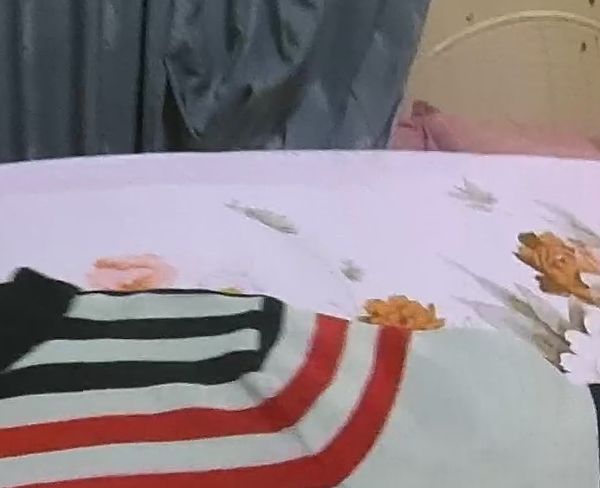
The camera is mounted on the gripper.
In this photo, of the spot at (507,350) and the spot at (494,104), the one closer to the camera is the spot at (507,350).
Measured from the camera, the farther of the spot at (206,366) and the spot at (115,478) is the spot at (206,366).
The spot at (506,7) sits six feet from the camera.
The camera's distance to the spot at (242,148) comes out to five feet.
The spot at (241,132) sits five feet from the camera.
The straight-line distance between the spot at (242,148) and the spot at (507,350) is four feet.
